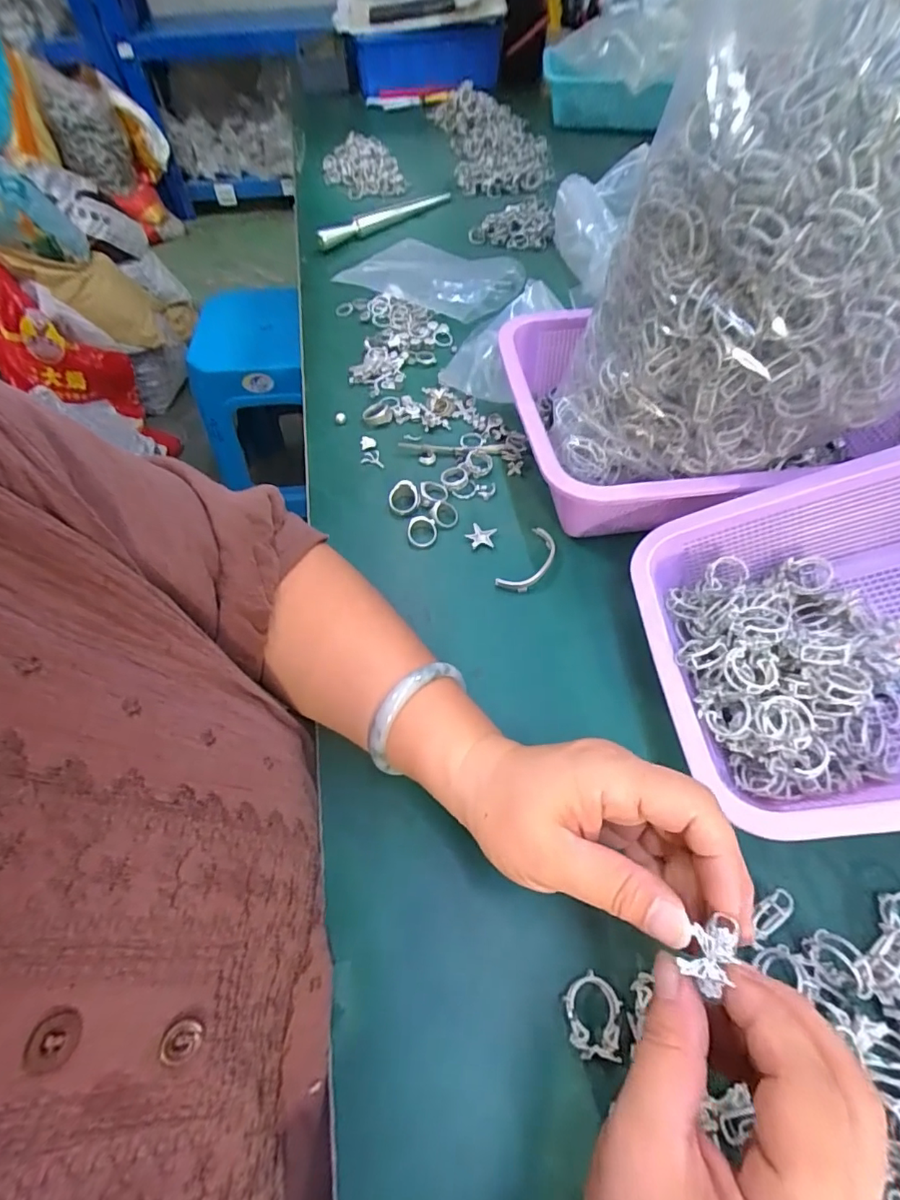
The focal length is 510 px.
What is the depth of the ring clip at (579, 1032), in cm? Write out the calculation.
Edges: (591, 970), (591, 1061)
True span ~ 4.3 cm
Apparent span = 1061 - 970 = 91 px
Depth = focal length * true span / apparent span = 510 * 4.3 / 91 = 24.1 cm
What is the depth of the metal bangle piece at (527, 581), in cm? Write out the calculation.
Edges: (550, 533), (506, 591)
True span ~ 5.6 cm
Apparent span = sqrt((550 - 506)**2 + (591 - 533)**2) = 73 px
Depth = focal length * true span / apparent span = 510 * 5.6 / 73 = 39.1 cm
